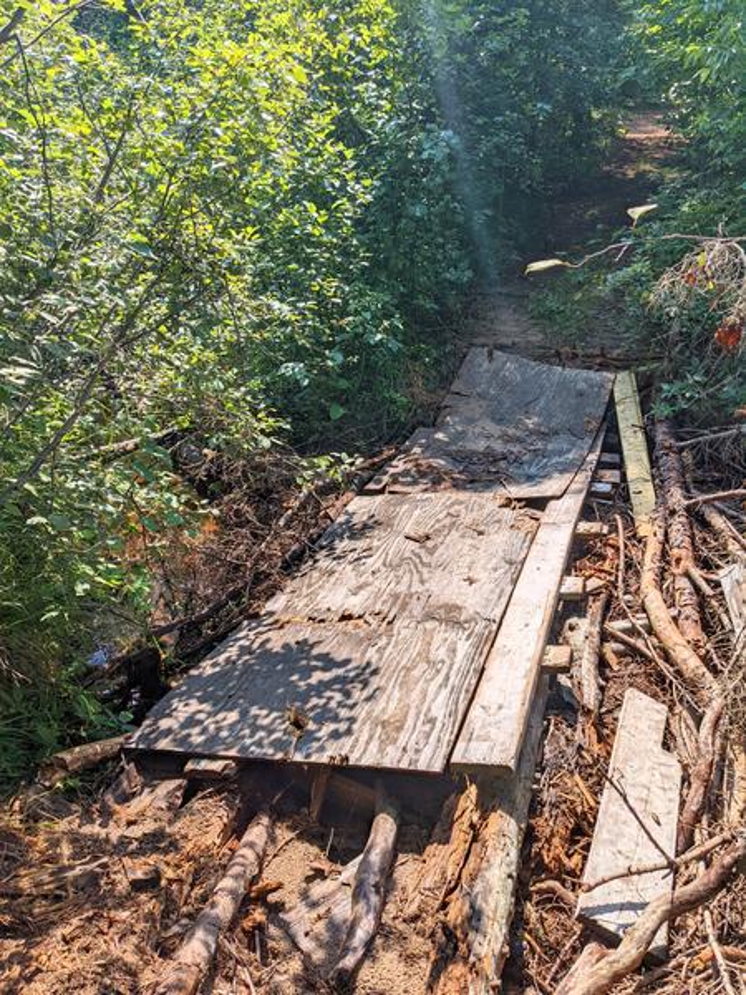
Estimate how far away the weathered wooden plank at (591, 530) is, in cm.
547.3
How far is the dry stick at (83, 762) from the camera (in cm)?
355.3
